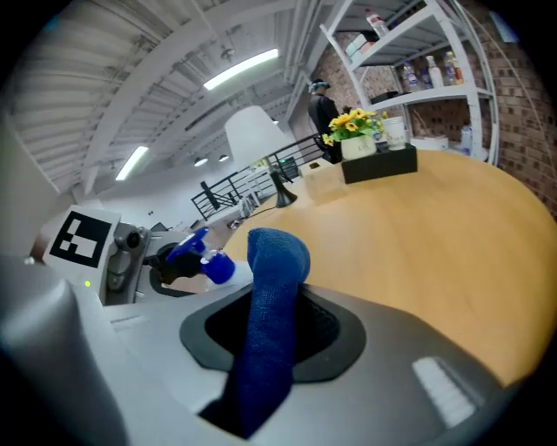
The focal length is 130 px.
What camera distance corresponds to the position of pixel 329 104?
1195 mm

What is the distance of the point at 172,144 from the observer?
2986 mm

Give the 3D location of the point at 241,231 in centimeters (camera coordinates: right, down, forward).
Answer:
(-13.2, 4.6, 49.3)

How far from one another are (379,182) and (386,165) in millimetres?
63

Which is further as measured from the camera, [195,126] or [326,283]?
[195,126]

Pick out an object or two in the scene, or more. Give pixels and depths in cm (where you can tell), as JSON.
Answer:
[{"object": "flower pot", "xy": [361, 139], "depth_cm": 36.1}, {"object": "dispenser", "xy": [220, 268]}, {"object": "folded blue cloth", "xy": [272, 296], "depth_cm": 7.5}]

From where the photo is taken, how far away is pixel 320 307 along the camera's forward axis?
6.4cm

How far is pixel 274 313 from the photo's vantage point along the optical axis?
0.233 feet

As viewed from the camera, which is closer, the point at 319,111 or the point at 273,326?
the point at 273,326

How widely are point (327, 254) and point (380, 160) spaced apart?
0.346m

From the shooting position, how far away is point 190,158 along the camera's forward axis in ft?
13.752

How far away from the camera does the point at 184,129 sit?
103.34 inches

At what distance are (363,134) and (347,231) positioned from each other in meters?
0.356

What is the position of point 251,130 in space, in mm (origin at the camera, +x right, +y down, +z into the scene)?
(-74, -265, 346)

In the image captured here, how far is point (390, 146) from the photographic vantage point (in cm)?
30.8

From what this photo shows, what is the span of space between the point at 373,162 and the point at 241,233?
0.510 meters

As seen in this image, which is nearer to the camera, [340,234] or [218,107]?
[340,234]

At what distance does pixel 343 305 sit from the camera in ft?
0.204
